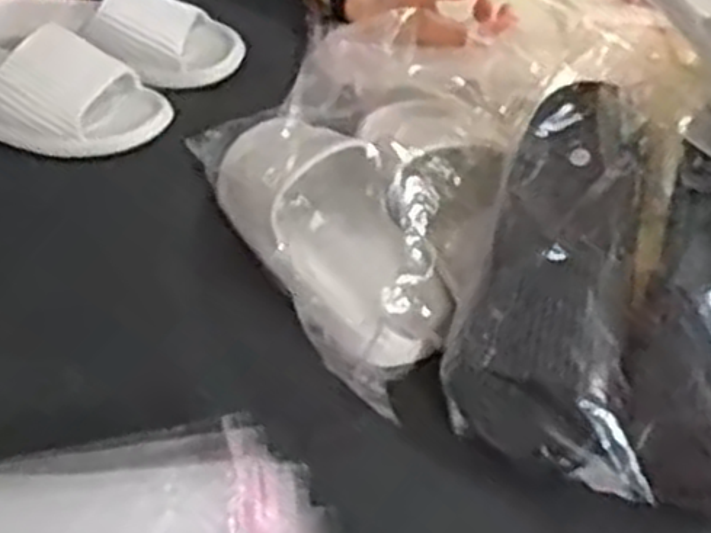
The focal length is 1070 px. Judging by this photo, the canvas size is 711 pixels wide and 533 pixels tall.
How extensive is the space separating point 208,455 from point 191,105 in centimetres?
45.2

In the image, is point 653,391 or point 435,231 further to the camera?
point 435,231

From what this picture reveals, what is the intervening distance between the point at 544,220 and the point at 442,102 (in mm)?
228

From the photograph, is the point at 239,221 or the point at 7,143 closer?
the point at 239,221

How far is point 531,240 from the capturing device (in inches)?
26.99

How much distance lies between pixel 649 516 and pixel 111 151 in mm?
536

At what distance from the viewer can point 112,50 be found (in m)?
0.986

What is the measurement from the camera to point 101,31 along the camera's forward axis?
98.1cm

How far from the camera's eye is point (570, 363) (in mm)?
659

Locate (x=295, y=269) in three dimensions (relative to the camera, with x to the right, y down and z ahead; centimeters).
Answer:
(-4.2, 0.2, 76.3)

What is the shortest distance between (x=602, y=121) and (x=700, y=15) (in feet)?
0.302

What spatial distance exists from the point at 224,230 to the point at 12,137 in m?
0.224

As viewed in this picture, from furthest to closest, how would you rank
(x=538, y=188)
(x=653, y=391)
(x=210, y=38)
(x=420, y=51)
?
(x=210, y=38) > (x=420, y=51) > (x=538, y=188) > (x=653, y=391)

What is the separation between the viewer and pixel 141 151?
934mm

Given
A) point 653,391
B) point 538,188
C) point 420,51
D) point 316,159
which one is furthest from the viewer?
point 420,51

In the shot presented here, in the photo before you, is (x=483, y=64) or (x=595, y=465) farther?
(x=483, y=64)

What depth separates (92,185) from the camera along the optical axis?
874 millimetres

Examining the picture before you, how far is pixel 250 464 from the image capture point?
60.0 cm

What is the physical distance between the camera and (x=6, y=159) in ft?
2.999

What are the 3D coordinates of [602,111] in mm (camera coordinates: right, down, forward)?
(166, -104, 714)

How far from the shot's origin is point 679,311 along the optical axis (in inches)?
24.91

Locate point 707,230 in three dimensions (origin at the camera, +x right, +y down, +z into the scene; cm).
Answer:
(22.2, -2.3, 67.4)

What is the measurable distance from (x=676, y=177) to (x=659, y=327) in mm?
112
